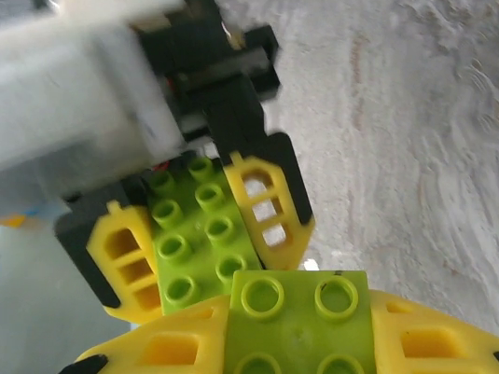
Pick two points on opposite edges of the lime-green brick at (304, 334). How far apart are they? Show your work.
Real size ≈ 3.1 cm
Endpoints: (227, 334), (372, 334)
Size in the image = 372 - 227 = 145 px
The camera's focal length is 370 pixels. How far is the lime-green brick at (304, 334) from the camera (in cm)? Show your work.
Depth = focal length · real size / size in the image = 370 · 3.1 / 145 = 7.9 cm
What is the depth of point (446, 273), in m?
0.240
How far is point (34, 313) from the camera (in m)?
0.484
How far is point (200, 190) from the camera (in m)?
0.129
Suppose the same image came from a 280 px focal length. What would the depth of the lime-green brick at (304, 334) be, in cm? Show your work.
Depth = focal length · real size / size in the image = 280 · 3.1 / 145 = 6.0 cm
